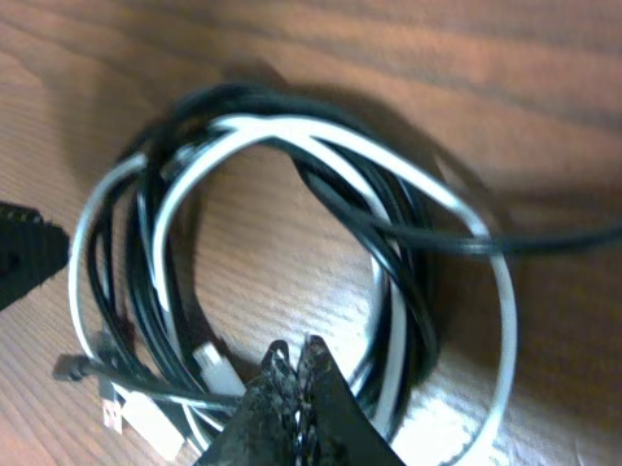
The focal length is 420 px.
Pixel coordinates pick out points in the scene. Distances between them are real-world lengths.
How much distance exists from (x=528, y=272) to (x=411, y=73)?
0.192 ft

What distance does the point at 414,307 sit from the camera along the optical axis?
0.105m

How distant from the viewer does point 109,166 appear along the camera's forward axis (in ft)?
0.578

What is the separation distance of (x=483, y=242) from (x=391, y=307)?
0.092 feet

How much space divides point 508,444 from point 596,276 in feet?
0.144

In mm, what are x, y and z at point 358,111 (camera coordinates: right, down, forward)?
(13, -35, 121)

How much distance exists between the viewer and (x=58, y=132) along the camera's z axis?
7.75 inches

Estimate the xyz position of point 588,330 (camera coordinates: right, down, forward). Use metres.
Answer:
(0.060, 0.021, 0.094)

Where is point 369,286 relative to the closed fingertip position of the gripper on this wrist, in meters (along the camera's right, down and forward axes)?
(0.022, -0.019, 0.024)

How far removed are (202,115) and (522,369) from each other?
11.7 cm

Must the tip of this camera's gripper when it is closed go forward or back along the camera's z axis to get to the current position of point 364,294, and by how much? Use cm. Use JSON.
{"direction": "forward", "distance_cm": 2.5}

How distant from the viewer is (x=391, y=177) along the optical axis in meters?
0.109

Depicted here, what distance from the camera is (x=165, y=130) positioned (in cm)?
14.1

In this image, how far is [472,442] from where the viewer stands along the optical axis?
0.346ft

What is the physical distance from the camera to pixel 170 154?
141 mm

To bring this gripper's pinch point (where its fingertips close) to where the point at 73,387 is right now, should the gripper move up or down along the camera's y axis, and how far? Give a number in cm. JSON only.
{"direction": "down", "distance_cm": 3.7}

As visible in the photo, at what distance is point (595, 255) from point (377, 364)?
0.056 meters

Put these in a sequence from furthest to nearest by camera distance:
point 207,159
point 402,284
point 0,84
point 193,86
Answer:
point 0,84 → point 193,86 → point 207,159 → point 402,284

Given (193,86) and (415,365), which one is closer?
(415,365)

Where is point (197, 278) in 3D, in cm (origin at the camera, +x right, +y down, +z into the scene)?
(-4.1, 1.7, 15.0)

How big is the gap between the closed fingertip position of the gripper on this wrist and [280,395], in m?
0.027

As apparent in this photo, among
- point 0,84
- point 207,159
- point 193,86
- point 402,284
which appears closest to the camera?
point 402,284

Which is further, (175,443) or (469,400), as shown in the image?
(175,443)

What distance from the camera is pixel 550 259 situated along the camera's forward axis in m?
0.098

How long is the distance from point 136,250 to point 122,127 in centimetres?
5.9

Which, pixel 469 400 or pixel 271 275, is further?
pixel 271 275

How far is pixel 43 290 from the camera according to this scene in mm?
202
